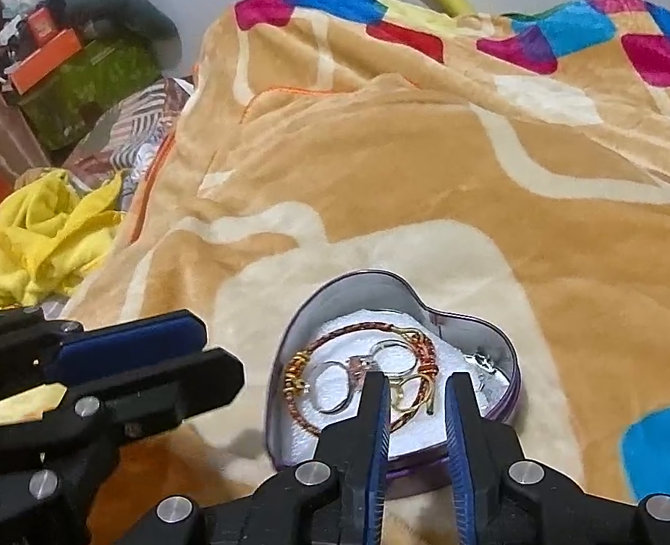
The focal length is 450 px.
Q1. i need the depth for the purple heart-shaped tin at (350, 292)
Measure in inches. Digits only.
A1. 8.1

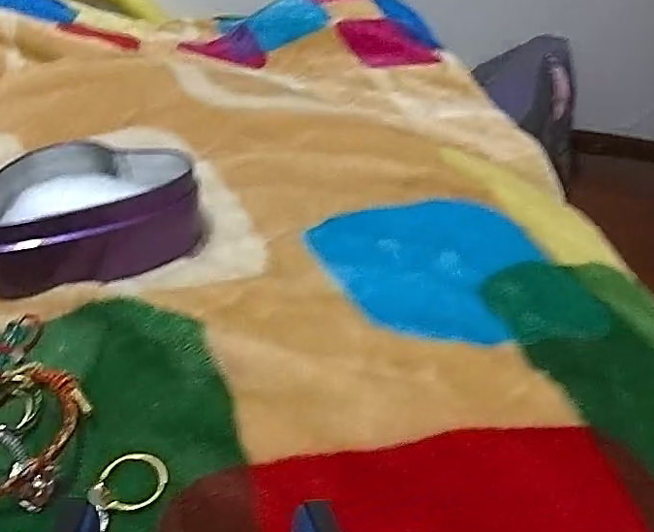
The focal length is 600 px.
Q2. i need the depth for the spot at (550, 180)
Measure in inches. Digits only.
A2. 21.2

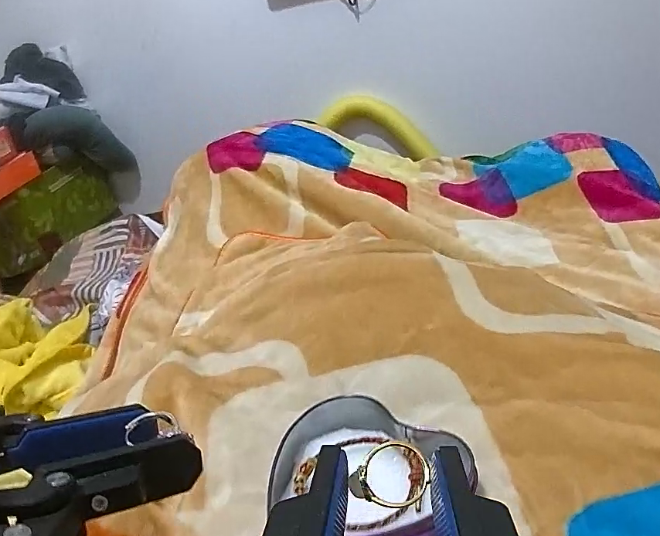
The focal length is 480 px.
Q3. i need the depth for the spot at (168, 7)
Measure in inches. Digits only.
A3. 54.5

